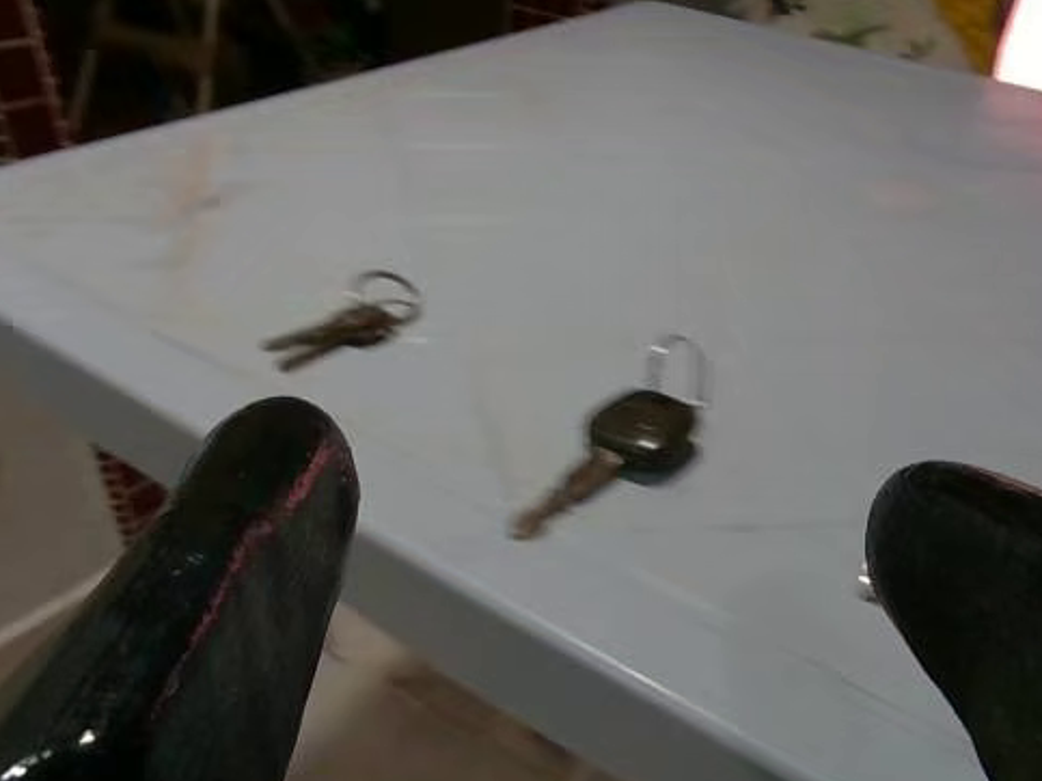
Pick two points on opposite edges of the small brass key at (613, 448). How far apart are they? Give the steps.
Physical size ~ 2.9 cm
Opposite edges: (587, 426), (652, 482)
Size in pixels = sqrt((652 - 587)**2 + (482 - 426)**2) = 86 px
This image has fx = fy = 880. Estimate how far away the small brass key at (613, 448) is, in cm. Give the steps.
Distance = focal length * physical size / size in pixels = 880 * 2.9 / 86 = 29.7 cm
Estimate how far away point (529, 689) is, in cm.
24.3
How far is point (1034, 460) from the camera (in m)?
0.30
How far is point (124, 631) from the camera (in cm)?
6.1
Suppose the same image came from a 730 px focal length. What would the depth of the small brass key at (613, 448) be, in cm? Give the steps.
Distance = focal length * physical size / size in pixels = 730 * 2.9 / 86 = 24.6 cm
